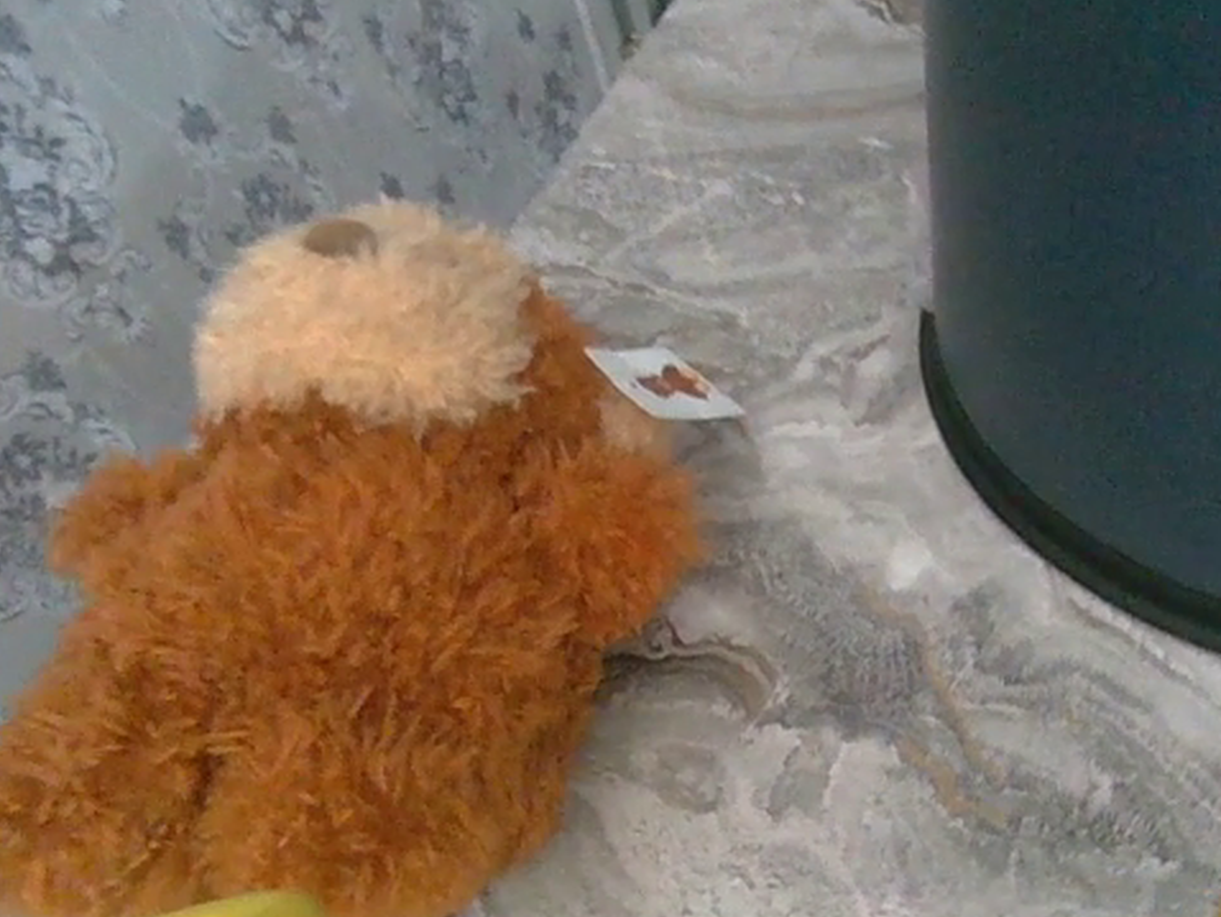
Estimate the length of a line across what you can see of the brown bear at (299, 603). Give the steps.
True size ≈ 12.9 cm
Endpoints: (79, 490), (578, 747)
Size in the image = √((578 - 79)² + (747 - 490)²) = 561 px
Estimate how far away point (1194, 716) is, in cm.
21.8
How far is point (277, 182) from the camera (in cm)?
33.0
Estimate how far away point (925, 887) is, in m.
0.208
